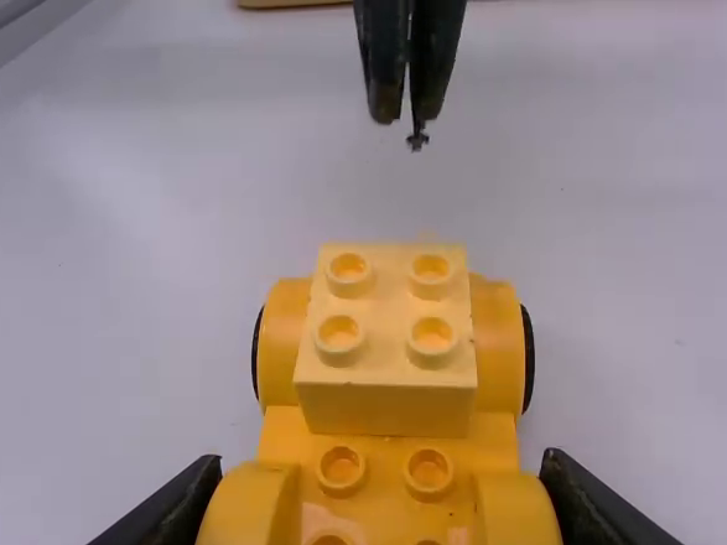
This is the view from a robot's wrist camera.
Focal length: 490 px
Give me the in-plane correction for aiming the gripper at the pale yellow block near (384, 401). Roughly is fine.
0 mm right; 19 mm up.
